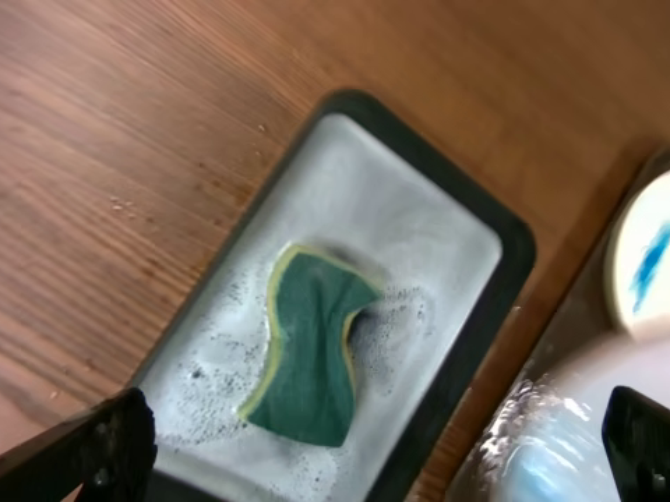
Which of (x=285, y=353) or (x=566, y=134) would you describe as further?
(x=566, y=134)

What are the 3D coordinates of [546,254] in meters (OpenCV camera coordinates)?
(0.175, 0.003, 0.360)

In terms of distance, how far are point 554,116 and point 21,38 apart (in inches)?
14.57

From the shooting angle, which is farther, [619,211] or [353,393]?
[619,211]

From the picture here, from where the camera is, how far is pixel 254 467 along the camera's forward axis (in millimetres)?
301

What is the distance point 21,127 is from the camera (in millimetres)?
272

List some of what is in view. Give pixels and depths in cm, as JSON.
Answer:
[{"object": "basin", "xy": [475, 239], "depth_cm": 34.0}]

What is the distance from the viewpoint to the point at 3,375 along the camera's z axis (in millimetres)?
272

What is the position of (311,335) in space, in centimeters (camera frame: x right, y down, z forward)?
(-1.3, 5.2, 28.2)

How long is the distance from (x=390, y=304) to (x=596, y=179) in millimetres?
219

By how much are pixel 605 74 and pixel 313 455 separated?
1.286ft

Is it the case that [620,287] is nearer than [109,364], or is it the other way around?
[109,364]

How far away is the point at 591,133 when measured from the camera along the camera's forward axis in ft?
1.214

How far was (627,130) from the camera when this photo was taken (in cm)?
38.0

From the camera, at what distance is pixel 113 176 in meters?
0.283

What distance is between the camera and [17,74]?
0.271 meters

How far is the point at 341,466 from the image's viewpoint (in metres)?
0.316

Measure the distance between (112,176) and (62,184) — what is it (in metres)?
0.027
